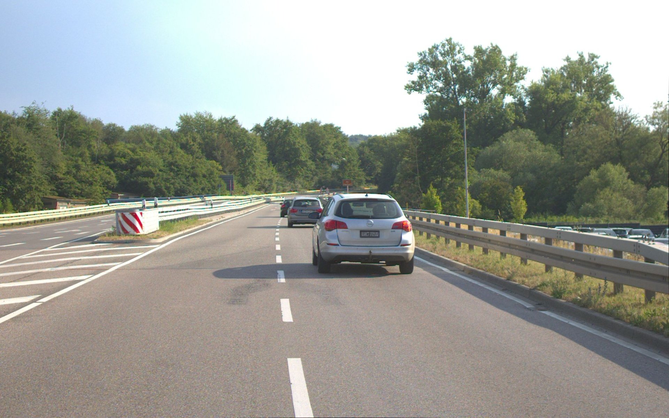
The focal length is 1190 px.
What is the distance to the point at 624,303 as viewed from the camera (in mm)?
14808

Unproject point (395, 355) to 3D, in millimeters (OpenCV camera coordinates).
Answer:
(598, 1416, 11282)

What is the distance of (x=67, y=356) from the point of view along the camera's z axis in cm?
1100

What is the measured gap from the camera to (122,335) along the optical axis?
41.6ft

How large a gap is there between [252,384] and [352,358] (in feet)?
5.85

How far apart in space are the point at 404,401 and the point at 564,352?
3.33 m

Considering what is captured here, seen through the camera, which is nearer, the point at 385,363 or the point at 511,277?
the point at 385,363

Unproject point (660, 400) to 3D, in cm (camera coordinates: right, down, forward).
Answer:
(245, 145, 891)

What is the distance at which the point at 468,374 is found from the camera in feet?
33.3

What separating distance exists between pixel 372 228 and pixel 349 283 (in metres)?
1.12

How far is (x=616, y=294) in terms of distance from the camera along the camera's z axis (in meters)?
15.9

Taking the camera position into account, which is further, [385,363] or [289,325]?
[289,325]

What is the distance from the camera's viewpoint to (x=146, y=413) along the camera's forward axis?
8203 millimetres

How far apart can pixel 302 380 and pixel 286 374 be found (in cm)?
39

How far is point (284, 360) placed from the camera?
35.5ft

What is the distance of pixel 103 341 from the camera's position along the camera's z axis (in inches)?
477

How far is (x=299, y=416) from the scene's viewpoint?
8178 millimetres

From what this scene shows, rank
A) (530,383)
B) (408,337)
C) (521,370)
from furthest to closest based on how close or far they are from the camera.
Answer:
(408,337)
(521,370)
(530,383)

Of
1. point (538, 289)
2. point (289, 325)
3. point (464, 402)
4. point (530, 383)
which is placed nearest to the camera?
point (464, 402)

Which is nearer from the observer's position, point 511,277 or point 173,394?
point 173,394

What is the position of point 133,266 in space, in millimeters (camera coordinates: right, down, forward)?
(-4080, 1256, 24457)

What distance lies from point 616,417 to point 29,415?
4.06 metres

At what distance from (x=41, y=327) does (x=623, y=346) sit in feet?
20.8
